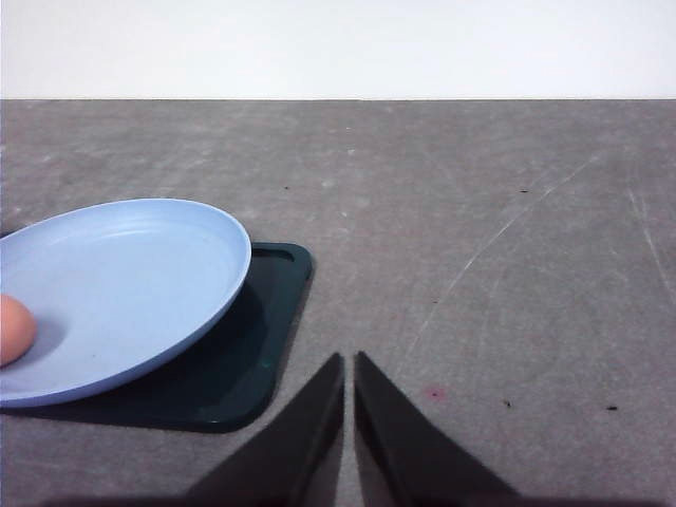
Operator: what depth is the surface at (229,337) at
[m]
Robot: 0.289 m
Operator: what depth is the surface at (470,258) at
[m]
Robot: 0.359 m
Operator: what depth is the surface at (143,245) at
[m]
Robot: 0.362 m
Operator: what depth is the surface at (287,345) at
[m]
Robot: 0.288 m
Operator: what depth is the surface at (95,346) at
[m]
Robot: 0.280 m
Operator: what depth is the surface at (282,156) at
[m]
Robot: 0.529 m
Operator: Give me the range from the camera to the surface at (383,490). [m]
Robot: 0.077 m
